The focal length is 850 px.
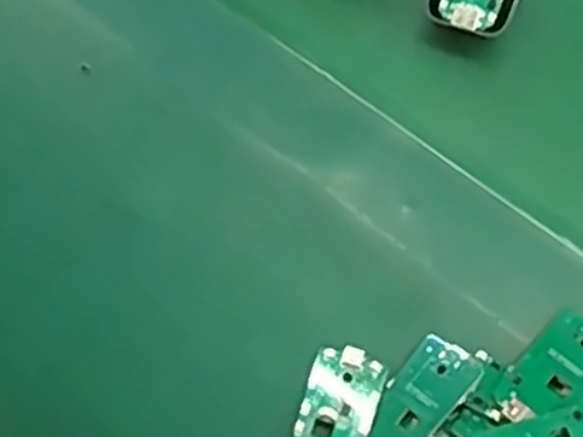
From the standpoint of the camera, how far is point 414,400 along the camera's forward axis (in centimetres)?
36.5

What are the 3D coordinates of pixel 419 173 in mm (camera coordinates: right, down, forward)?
(61, -22, 407)

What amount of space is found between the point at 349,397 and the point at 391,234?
7.8 cm

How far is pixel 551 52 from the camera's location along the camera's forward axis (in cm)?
43.9

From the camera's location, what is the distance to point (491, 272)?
38.9 cm

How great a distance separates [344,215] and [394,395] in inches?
3.47

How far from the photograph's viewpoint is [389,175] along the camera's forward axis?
410mm

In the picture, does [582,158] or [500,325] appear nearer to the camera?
[500,325]

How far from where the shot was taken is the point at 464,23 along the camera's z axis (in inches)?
16.97

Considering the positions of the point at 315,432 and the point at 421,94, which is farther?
the point at 421,94

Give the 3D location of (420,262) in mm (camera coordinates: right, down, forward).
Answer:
(59, 20, 394)

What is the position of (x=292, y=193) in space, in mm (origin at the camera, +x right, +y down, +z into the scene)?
(1, -12, 416)

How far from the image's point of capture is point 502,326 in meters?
0.38

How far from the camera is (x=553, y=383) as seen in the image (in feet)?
1.19

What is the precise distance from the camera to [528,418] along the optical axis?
1.143 feet

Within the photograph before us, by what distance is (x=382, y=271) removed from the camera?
15.54 inches

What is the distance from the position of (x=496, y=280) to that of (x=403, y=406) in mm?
72

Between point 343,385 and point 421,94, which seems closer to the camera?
point 343,385

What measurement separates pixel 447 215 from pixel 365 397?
9.3 cm

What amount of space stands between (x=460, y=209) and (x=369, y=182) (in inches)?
1.74

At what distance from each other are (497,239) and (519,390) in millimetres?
73
